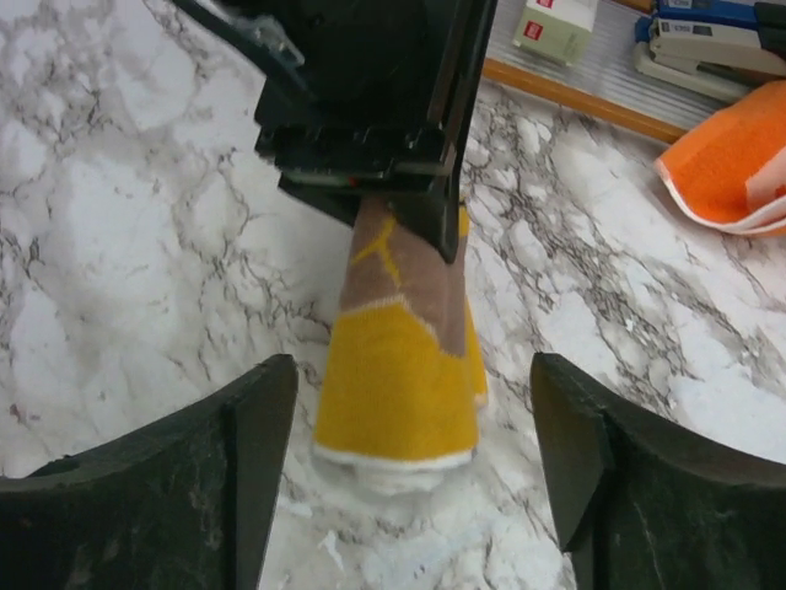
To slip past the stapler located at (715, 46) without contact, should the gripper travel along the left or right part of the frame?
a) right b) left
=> b
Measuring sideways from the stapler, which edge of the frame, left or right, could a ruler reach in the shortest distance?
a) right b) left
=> a
